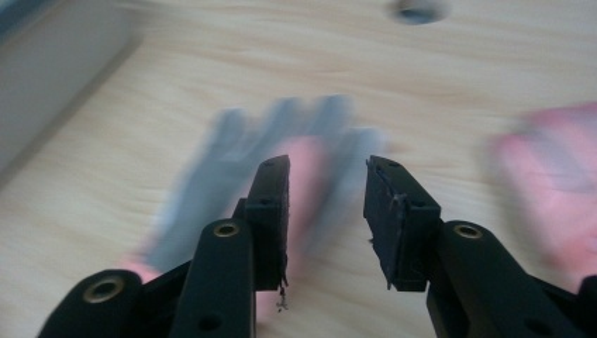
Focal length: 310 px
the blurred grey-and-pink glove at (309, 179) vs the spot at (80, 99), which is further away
the spot at (80, 99)

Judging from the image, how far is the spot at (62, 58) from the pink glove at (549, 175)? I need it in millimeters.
353 millimeters

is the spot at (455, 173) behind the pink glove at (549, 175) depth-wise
yep

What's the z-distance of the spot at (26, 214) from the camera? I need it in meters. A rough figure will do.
0.22 meters

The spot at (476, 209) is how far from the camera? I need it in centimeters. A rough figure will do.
19 centimeters

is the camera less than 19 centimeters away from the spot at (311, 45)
nope

